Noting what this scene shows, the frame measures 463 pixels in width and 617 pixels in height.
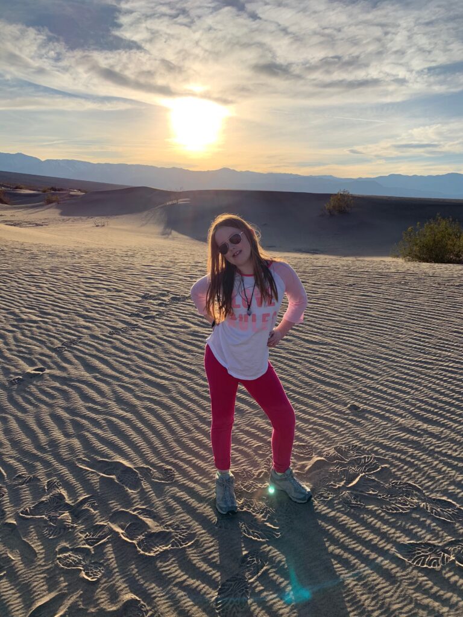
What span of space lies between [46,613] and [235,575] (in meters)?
0.92

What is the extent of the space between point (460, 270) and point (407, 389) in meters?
6.48

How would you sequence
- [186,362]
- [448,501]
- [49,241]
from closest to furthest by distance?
[448,501] < [186,362] < [49,241]

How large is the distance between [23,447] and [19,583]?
4.18 ft

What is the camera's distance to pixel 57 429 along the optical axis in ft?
11.9

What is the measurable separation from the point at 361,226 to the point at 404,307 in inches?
805

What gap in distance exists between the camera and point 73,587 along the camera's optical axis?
7.33 feet

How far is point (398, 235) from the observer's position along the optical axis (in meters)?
23.7

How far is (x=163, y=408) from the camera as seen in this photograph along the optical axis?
3.91m

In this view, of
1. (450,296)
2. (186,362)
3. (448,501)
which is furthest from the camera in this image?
(450,296)

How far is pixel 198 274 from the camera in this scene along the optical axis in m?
9.43

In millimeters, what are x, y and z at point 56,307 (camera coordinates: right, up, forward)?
(-2707, 14, 6832)

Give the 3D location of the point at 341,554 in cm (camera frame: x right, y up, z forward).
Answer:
(59, -133, 239)

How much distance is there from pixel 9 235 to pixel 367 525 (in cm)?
1566

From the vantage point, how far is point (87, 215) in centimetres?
3078

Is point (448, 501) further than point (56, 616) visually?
Yes

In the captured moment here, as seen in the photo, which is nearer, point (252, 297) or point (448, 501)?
point (252, 297)

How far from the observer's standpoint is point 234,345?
2373 mm

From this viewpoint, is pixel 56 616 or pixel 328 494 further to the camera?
pixel 328 494

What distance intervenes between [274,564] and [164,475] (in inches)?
40.5

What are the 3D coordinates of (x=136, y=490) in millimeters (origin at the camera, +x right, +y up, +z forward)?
(-626, -1199, 2916)

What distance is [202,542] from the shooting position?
2.50 metres

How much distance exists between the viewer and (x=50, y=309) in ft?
22.1
